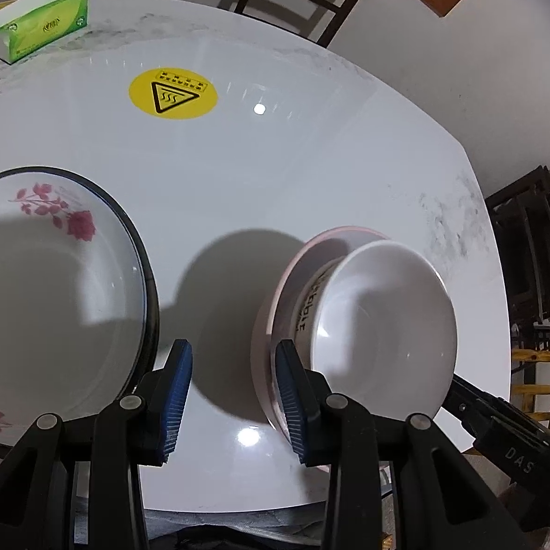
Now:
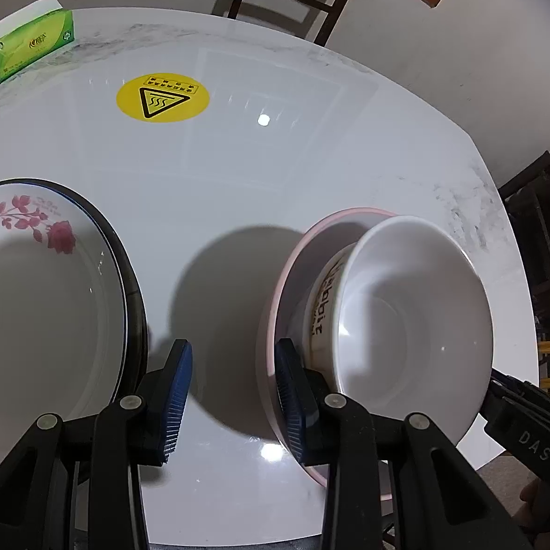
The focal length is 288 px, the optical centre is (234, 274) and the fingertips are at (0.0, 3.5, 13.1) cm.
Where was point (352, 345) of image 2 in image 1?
[332, 344]
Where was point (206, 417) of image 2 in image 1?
[203, 400]
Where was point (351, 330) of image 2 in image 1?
[331, 331]
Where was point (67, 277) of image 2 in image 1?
[85, 263]
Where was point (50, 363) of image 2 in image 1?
[66, 343]
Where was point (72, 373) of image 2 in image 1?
[87, 353]
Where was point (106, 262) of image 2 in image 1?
[126, 252]
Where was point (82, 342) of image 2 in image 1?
[97, 324]
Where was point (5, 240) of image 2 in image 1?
[24, 224]
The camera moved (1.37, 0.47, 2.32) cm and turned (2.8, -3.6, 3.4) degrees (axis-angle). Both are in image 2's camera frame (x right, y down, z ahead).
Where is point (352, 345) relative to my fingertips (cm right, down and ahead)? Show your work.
Same point in image 1: (332, 344)
Lens distortion: too large to triangulate
Depth by eye: about 15.6 cm
Right of the camera: about 7.0 cm
Down from the camera: about 4.2 cm
Offset = (right, down, depth) - fingertips = (7.0, 4.2, 15.6) - (0.0, 3.5, 13.1) = (7.0, 0.7, 2.5) cm
Is that point where the fingertips would close? no
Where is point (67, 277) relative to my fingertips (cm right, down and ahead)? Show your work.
Same point in image 1: (85, 263)
Lens distortion: too large to triangulate
Depth by eye: about 15.7 cm
Right of the camera: about -10.4 cm
Down from the camera: about 0.2 cm
Offset = (right, down, depth) - fingertips = (-10.4, 0.2, 15.7) - (0.0, 3.5, 13.1) = (-10.4, -3.3, 2.6) cm
Is that point where the fingertips would close? no
